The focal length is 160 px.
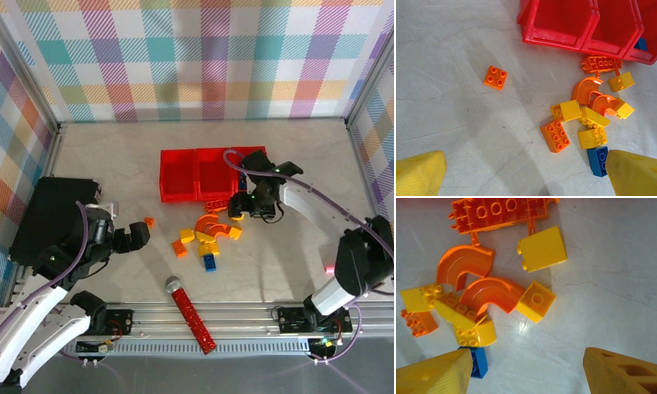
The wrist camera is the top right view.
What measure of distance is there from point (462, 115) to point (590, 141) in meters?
0.23

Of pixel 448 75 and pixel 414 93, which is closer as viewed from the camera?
pixel 414 93

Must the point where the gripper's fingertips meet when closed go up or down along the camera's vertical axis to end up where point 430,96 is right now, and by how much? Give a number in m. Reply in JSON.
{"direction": "up", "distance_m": 0.039}

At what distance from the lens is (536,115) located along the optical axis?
0.28 meters

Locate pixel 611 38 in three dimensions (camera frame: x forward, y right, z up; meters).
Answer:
(0.378, 0.207, 0.143)

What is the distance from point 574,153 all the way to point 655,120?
27.8cm

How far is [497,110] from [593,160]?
0.20m

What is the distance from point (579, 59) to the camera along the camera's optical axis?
0.35m

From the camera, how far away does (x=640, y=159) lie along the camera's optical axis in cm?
7.7

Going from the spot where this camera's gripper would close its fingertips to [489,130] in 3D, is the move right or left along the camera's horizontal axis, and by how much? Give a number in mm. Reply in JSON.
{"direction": "left", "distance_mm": 54}

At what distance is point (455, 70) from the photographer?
0.24 m

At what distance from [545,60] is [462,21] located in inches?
6.41

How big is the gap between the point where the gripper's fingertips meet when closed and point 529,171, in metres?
0.18

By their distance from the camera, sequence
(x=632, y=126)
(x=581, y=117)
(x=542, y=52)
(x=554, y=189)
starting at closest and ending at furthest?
(x=554, y=189) < (x=581, y=117) < (x=542, y=52) < (x=632, y=126)

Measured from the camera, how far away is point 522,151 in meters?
0.26

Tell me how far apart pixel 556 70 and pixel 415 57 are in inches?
9.46

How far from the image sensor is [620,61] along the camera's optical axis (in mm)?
372

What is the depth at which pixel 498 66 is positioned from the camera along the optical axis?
0.27m

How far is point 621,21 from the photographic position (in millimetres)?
358

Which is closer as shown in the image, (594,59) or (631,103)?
(594,59)

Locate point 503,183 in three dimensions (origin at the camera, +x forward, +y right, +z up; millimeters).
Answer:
(235, -30, -126)

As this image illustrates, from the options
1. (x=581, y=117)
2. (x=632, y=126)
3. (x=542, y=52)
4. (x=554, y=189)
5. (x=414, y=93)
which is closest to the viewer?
(x=414, y=93)

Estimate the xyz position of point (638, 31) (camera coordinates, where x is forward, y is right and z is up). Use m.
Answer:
(0.330, 0.238, 0.138)

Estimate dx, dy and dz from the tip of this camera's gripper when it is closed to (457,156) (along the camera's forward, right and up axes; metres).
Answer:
(0.127, -0.092, -0.046)

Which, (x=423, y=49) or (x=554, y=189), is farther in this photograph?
(x=554, y=189)

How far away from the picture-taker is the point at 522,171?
0.820 ft

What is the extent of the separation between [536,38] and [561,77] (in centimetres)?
9.3
